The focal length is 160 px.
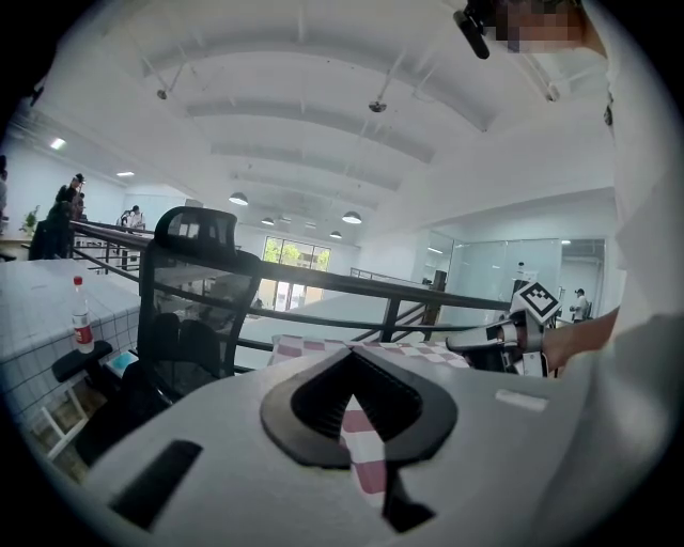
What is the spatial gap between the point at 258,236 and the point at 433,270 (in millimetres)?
5847

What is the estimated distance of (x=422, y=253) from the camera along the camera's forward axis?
3.756m

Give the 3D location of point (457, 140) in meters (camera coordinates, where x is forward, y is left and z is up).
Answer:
(2.213, -2.111, 2.525)

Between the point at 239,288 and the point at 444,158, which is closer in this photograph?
the point at 239,288

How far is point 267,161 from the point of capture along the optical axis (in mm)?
3605

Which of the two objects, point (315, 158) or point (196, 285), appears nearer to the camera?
point (196, 285)

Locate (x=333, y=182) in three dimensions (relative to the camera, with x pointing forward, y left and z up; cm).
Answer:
(437.4, 38.3, 264.9)

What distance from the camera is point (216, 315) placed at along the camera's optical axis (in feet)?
1.586

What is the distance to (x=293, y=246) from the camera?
17.787ft

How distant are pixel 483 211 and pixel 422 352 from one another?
2422 mm

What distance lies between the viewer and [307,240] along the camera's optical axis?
5.435m

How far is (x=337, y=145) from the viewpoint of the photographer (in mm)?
3155

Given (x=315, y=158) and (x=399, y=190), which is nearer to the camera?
(x=315, y=158)

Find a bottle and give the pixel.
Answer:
(80,315)

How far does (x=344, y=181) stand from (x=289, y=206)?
2.087 m

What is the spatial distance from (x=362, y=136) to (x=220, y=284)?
143.04 inches

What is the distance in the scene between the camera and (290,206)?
510.1 cm

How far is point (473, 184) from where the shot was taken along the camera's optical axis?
201.7 centimetres
